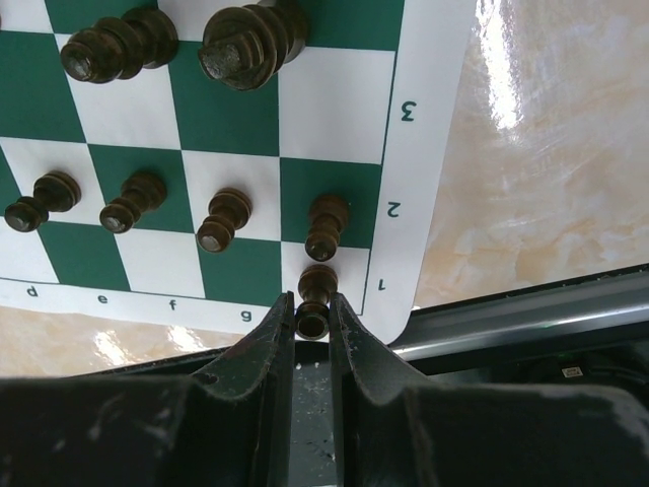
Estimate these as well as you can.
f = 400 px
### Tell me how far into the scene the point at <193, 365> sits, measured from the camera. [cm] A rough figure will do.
Approximately 22 cm

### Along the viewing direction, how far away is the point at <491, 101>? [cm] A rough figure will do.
Approximately 13 cm

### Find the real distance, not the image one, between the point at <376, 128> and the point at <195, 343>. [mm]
Approximately 147 mm

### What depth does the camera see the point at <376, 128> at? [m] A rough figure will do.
Approximately 0.14 m

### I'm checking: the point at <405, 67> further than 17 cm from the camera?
No

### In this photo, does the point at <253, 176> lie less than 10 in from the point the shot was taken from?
Yes

